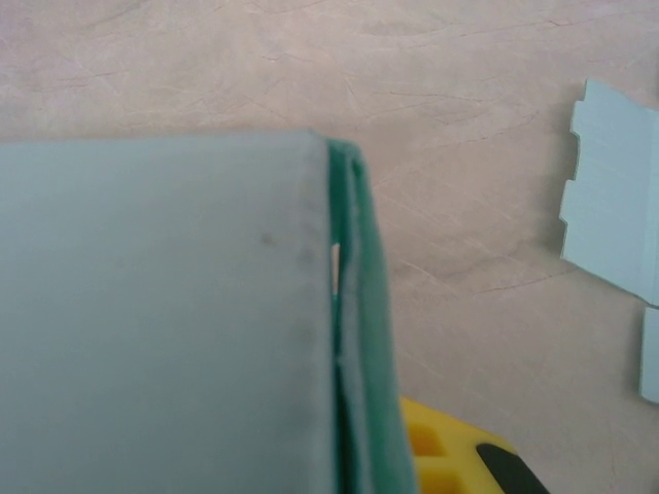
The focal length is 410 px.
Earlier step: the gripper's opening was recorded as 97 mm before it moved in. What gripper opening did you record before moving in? The recorded gripper opening was 97 mm.
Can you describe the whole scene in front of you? A large pale blue-green panel with a darker green side fills the left of the view, close to the camera. Behind it is a beige surface with faint cracks and scratches, with flat light-blue pieces at the right. Part of a yellow and black object shows at the bottom.
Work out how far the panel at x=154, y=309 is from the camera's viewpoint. 0.134 m.
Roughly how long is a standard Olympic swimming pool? 50 metres
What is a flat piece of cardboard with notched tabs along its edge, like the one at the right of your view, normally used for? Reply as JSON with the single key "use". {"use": "folding and slotting together to make a box or similar container"}
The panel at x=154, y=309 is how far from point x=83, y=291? 0.029 m.
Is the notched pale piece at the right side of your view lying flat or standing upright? It is lying flat on the surface.
